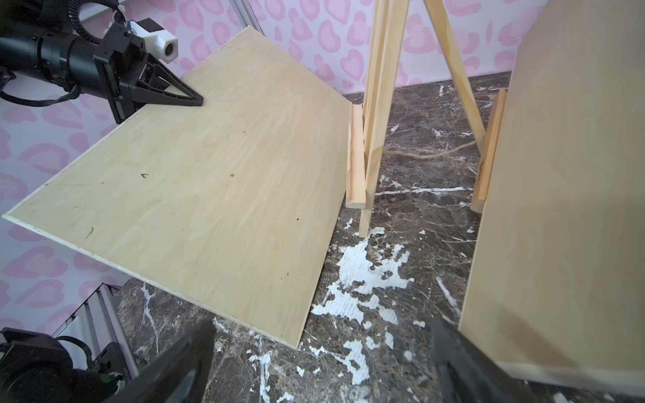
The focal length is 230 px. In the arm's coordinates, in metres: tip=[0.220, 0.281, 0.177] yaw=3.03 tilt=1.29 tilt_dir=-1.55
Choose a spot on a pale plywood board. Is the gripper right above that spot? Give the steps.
Pale plywood board: at (209, 168)
Going straight down, the gripper lands at: (399, 395)
Error right in the image ~ -0.159 m
Error up in the image ~ 0.201 m
Image right, in the arm's axes = (cos(yaw), sin(yaw)) = (cos(3.03), sin(3.03)) = (-0.994, 0.111)
Image up, in the arm's axes = (-sin(yaw), cos(yaw)) = (-0.111, -0.994)
Move = error right * image right + error up * image up = -0.159 * (-0.994, 0.111) + 0.201 * (-0.111, -0.994) = (0.136, -0.217) m
Target = tip + move = (0.220, 0.281) + (0.136, -0.217) = (0.356, 0.064) m
Distance to move = sqrt(0.136**2 + (-0.217)**2) = 0.256 m
Lined up (within 0.02 m)? 0.256 >= 0.02, so no
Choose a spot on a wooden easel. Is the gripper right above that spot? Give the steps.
Wooden easel: at (380, 87)
Going straight down, the gripper lands at: (399, 395)
Error right in the image ~ 0.060 m, ignoring height (the point only appears left of the landing spot because of the viewpoint)
Error up in the image ~ 0.181 m
Image right, in the arm's axes = (cos(yaw), sin(yaw)) = (cos(3.03), sin(3.03)) = (-0.994, 0.111)
Image up, in the arm's axes = (-sin(yaw), cos(yaw)) = (-0.111, -0.994)
Move = error right * image right + error up * image up = 0.060 * (-0.994, 0.111) + 0.181 * (-0.111, -0.994) = (-0.080, -0.173) m
Target = tip + move = (0.220, 0.281) + (-0.080, -0.173) = (0.140, 0.108) m
Distance to move = sqrt((-0.080)**2 + (-0.173)**2) = 0.191 m
Lined up (within 0.02 m)? 0.191 >= 0.02, so no
